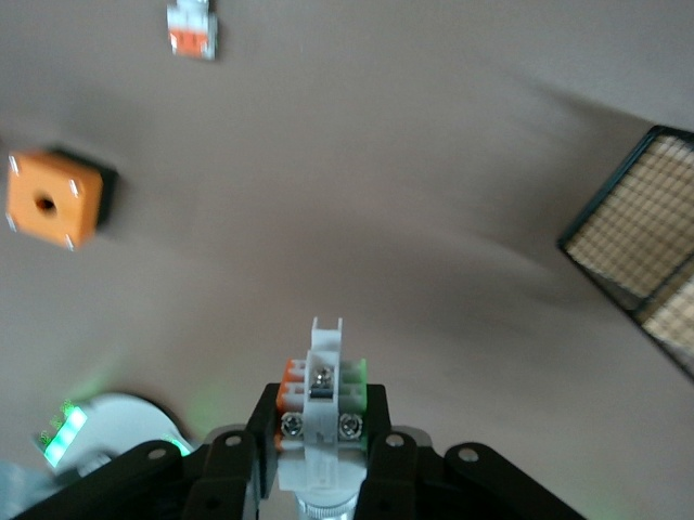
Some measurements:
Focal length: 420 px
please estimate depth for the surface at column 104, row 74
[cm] 42.2 centimetres
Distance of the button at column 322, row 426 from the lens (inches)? 5.1 inches
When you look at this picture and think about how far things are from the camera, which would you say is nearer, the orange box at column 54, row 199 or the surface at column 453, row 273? the orange box at column 54, row 199
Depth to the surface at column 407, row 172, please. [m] 0.460 metres
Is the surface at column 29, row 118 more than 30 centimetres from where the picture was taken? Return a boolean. true
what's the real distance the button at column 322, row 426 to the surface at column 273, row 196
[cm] 37.7 centimetres
